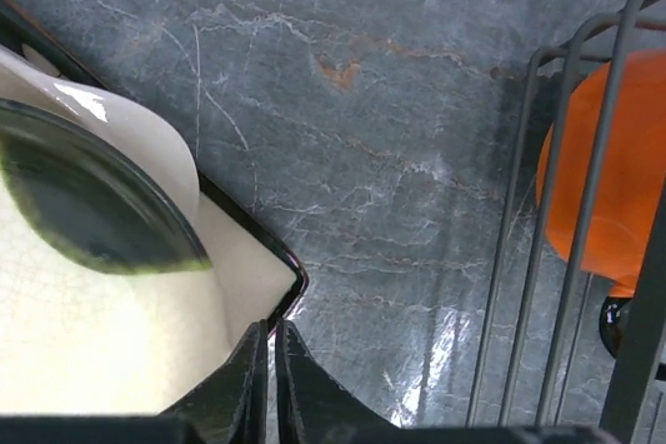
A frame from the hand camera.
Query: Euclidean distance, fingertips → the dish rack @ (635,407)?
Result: Distance is 96 mm.
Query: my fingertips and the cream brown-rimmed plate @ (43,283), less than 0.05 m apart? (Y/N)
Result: N
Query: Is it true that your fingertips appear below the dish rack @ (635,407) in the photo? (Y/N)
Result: N.
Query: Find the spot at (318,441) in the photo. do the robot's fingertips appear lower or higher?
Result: The robot's fingertips are higher in the photo.
